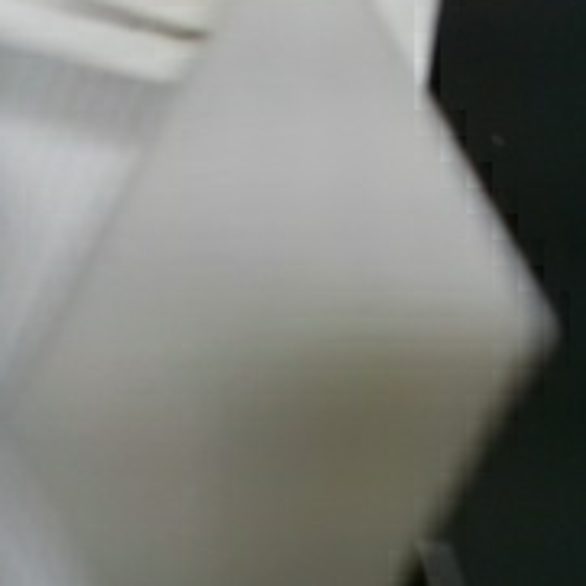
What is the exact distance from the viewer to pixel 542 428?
204mm

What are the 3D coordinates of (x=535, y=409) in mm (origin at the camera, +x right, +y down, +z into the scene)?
(96, 26, 202)

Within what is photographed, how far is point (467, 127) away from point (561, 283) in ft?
0.171

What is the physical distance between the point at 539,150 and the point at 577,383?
0.057 m

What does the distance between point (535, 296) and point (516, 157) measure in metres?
0.032

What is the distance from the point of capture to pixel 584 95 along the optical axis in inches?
7.21

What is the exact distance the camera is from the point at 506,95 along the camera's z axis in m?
0.181

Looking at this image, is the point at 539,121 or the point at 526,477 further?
the point at 526,477

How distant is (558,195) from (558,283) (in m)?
0.019

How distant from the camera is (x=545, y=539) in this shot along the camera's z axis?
21.3 cm

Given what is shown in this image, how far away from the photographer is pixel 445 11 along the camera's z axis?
0.566 feet

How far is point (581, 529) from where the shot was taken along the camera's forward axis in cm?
21.4

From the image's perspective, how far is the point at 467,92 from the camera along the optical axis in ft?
0.586

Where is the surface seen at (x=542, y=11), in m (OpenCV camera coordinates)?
(0.085, -0.054, 0.177)

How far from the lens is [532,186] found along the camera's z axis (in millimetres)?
187

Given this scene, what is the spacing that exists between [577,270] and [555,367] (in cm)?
2.3

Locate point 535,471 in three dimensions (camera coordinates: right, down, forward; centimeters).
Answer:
(9.8, 4.1, 20.7)

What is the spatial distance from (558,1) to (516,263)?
0.052 meters

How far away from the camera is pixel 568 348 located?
19.9 cm
